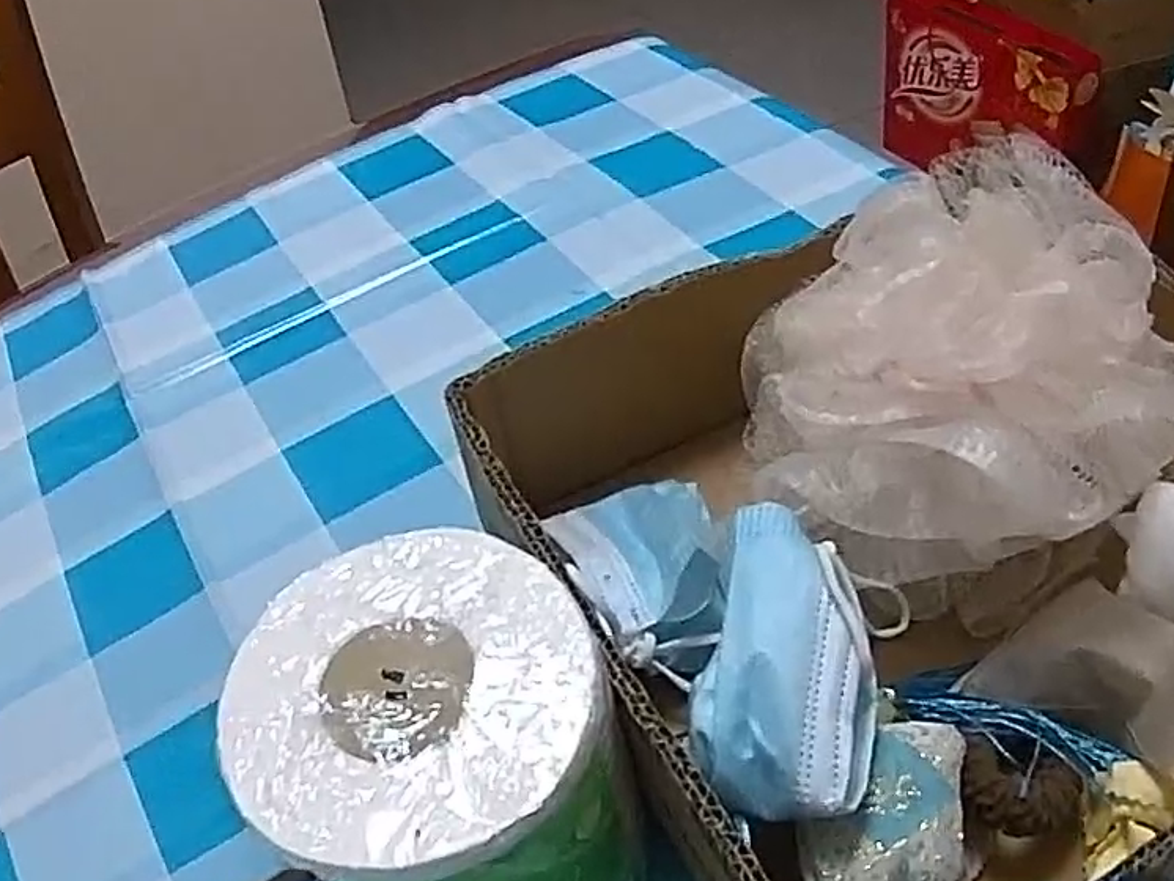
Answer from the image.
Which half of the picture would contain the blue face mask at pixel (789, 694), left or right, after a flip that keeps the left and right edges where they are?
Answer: right
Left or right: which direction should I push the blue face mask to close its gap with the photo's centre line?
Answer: left
